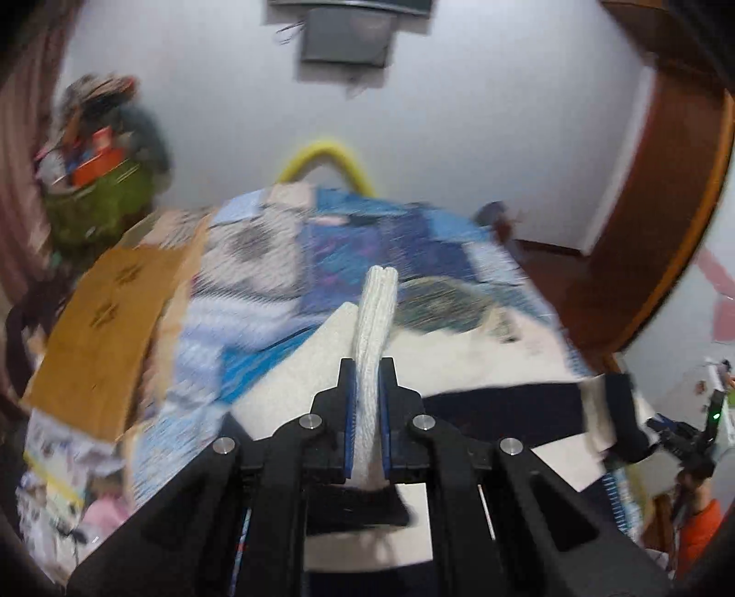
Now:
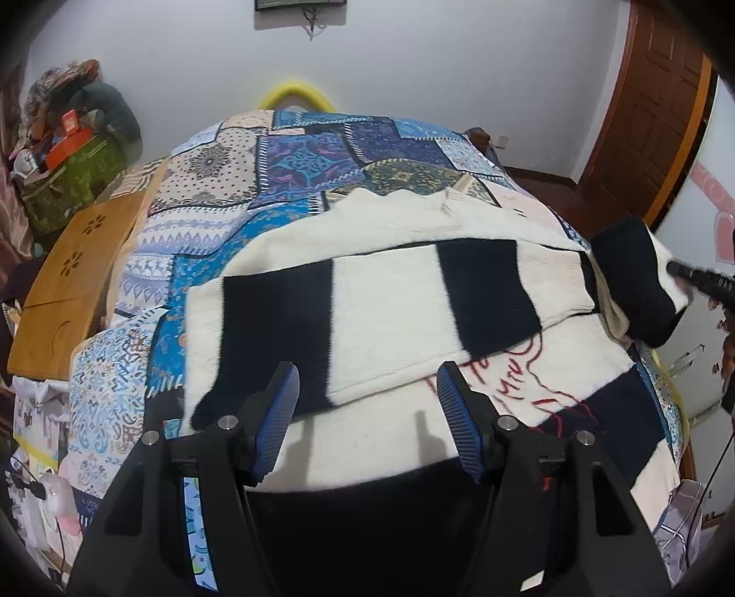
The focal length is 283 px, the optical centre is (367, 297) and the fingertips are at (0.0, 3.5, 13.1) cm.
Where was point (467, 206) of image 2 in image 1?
[493, 350]
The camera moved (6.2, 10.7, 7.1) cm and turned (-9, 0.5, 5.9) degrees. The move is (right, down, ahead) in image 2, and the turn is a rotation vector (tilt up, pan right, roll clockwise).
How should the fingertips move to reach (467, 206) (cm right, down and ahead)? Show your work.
In image 1: (493, 350)
Lens distortion: too large to triangulate
Depth by eye ≈ 30.9 cm
Right of the camera ≈ 11.8 cm
Down from the camera ≈ -10.7 cm
From the fingertips = (right, down, depth) - fingertips = (11.8, -10.7, 30.9) - (0.0, 3.5, 13.1) = (11.8, -14.2, 17.8) cm
Between the fingers? no
